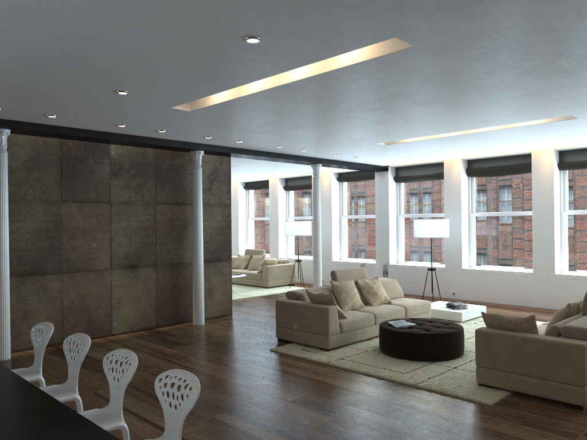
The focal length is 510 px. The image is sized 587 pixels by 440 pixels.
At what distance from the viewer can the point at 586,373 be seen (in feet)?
14.6

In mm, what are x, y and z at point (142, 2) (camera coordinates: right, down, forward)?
(-898, -1293, 3022)

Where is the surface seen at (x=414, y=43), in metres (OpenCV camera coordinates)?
(0.90, -1.31, 3.76)

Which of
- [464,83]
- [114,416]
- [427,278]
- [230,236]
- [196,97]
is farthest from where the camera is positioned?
[427,278]

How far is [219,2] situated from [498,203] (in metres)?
8.97

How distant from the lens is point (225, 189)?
9.20 m

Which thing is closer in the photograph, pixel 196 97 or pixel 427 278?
pixel 196 97

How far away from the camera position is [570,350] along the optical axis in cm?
450

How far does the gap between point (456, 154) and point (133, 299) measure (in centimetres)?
663

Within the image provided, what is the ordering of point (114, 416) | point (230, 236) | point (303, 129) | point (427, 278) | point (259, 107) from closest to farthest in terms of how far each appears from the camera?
point (114, 416), point (259, 107), point (303, 129), point (230, 236), point (427, 278)

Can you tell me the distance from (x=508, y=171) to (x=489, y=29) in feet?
24.4

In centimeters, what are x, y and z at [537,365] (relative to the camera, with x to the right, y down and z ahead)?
(225, 134, 470)

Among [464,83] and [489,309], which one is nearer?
[464,83]

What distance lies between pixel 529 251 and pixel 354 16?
8328mm

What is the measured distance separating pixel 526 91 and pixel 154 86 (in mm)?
3725

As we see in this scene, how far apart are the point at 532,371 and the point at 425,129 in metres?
3.75

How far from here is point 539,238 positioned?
9663 millimetres

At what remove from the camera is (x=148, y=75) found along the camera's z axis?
451 centimetres

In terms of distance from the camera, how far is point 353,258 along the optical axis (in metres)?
13.2

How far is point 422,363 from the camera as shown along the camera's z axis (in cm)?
594

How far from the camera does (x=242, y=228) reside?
16.2 m

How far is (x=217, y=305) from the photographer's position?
29.7 ft

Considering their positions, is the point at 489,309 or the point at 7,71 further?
the point at 489,309
